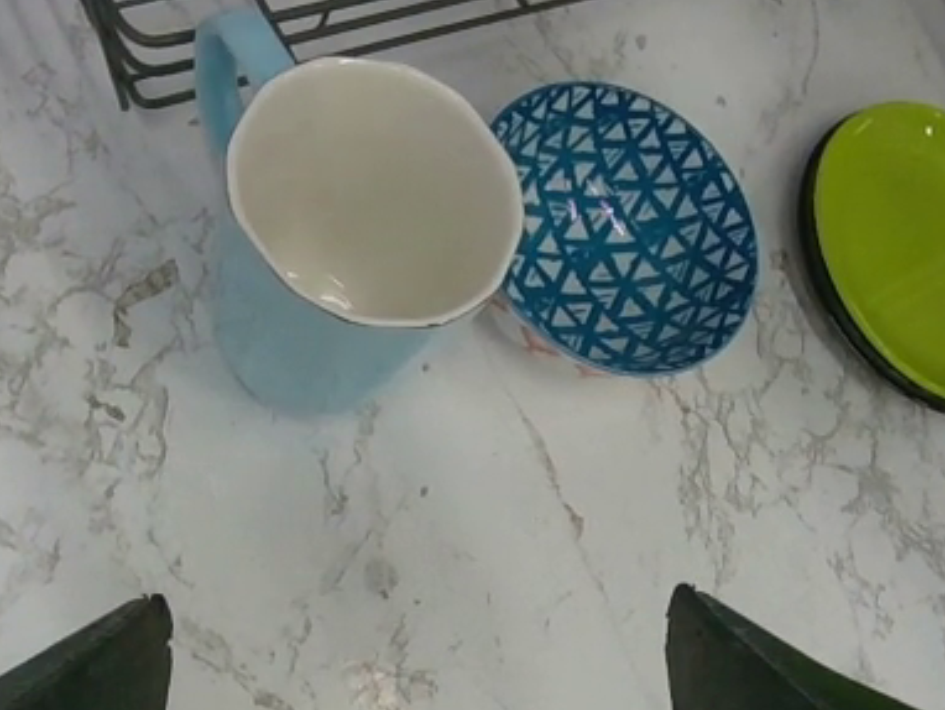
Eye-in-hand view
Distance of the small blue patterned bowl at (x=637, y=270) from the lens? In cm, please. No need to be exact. Around 40 cm.
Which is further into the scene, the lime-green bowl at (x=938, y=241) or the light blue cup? The lime-green bowl.
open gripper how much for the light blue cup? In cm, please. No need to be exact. Around 8 cm.
